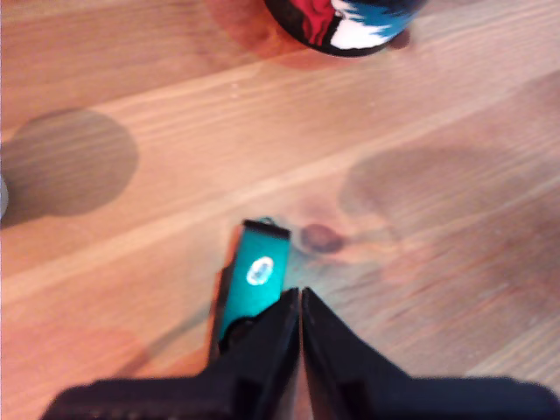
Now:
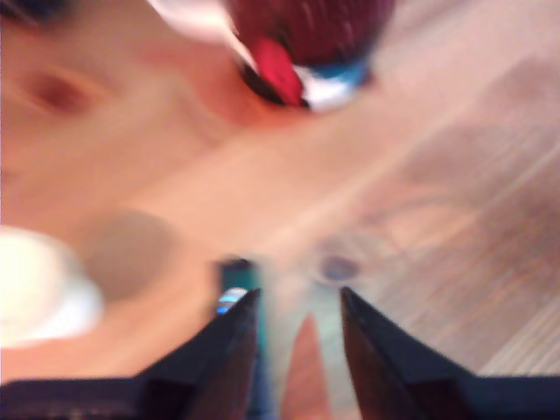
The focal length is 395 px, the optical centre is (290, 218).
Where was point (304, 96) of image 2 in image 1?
[331, 39]
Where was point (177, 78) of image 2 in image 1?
out of view
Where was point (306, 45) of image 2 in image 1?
out of view
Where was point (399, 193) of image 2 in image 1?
[407, 174]
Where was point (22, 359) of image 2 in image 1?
out of view
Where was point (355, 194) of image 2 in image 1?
[360, 163]
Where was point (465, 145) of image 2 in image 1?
[487, 140]
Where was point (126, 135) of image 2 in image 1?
[114, 28]
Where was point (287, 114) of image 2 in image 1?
[306, 55]
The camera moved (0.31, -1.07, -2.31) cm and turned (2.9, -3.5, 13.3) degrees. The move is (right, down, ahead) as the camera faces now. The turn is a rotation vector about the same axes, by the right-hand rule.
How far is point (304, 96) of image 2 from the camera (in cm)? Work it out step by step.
Same point in image 1: (331, 39)
Lens distortion: small
Without the rotation = (331, 39) rotated by (-2.9, 3.5, -13.3) degrees = (315, 54)
Parallax in y = 54 − 96 = -42 px
Pixels from centre = 54 − 218 = -164 px
Depth = (focal length × move down − pixels from centre × move ahead) / parallax = (395 × (-1.07) − (-164) × (-2.31)) / (-42) = (-422.65 − 378.84) / (-42) = -801.49 / (-42) = 19.1 cm
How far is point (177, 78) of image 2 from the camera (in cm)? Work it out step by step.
Same point in image 1: out of view, so can't triangulate
Depth by eye ≈ 20.2 cm
